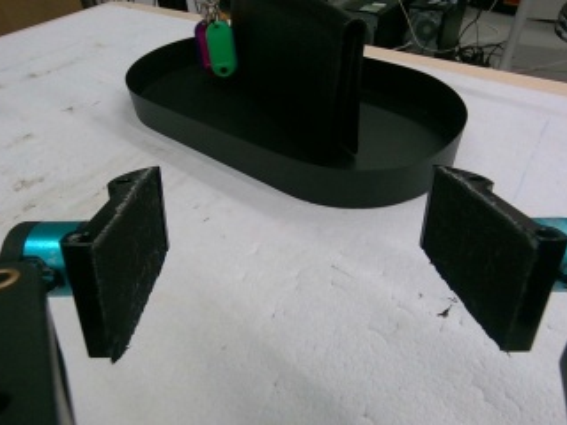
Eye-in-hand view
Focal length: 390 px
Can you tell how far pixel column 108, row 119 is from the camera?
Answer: Depth: 0.340m.
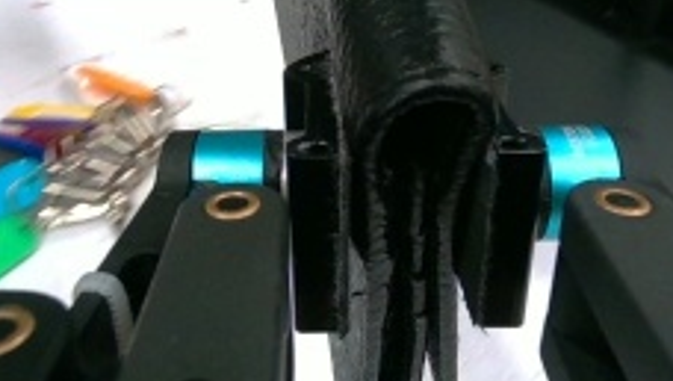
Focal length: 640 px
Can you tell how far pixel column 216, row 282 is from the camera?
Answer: Depth: 0.063m.
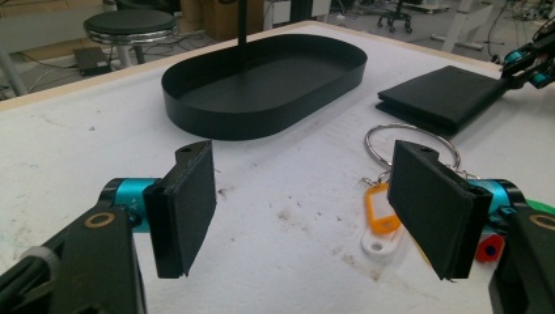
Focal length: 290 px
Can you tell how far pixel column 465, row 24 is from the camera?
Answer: Depth: 2.221m.
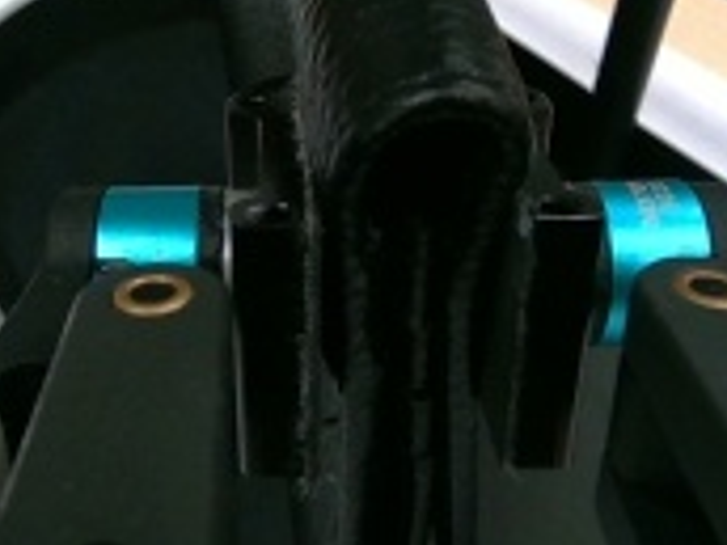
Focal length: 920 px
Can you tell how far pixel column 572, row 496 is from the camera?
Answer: Depth: 0.201m.
